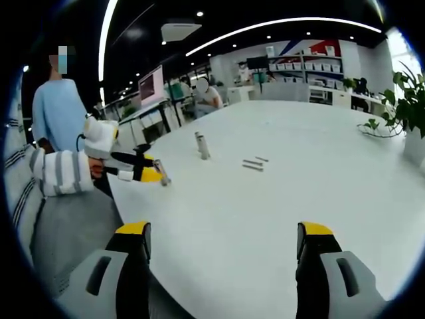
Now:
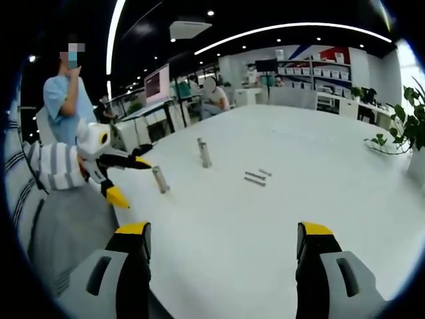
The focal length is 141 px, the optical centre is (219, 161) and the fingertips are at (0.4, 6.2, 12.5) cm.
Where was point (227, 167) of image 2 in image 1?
[225, 158]
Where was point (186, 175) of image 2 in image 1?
[186, 168]
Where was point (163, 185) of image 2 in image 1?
[164, 178]
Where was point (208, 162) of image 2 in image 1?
[207, 154]
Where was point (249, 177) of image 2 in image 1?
[246, 164]
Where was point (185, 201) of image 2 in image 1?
[186, 191]
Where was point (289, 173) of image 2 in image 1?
[285, 159]
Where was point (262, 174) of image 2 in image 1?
[259, 160]
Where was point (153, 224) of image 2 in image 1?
[153, 223]
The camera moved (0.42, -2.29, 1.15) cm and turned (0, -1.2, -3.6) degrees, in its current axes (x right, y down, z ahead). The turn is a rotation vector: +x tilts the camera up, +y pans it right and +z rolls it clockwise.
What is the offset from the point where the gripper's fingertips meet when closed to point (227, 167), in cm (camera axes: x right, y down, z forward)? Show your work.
Same point in image 1: (225, 158)
Lens distortion: small
Corrected for the turn = (225, 158) rotated by (0, 1.2, 3.6) degrees = (228, 158)
Parallax in y = 158 - 167 = -9 px, too small to triangulate
Estimated depth ~ 35.9 cm
Right of the camera = (x - centre x) * depth / focal length = (227 - 219) * 35.9 / 141 = 2.0 cm
Down from the camera = (y - centre y) * depth / focal length = (167 - 161) * 35.9 / 141 = 1.5 cm
From the fingertips = (right, down, depth) - fingertips = (2.0, 1.5, 35.9) - (0.4, 6.2, 12.5) = (1.6, -4.7, 23.4) cm
Is that point where the fingertips would close? no
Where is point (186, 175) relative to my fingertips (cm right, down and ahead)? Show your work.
Same point in image 1: (186, 168)
Lens distortion: small
Corrected for the turn = (186, 168) rotated by (0, 1.2, 3.6) degrees = (189, 166)
Parallax in y = 166 - 175 = -9 px, too small to triangulate
Estimated depth ~ 35.7 cm
Right of the camera ~ -8.7 cm
Down from the camera ~ 3.6 cm
From the fingertips = (right, down, depth) - fingertips = (-8.7, 3.6, 35.7) - (0.4, 6.2, 12.5) = (-9.1, -2.6, 23.2) cm
Is that point where the fingertips would close? no
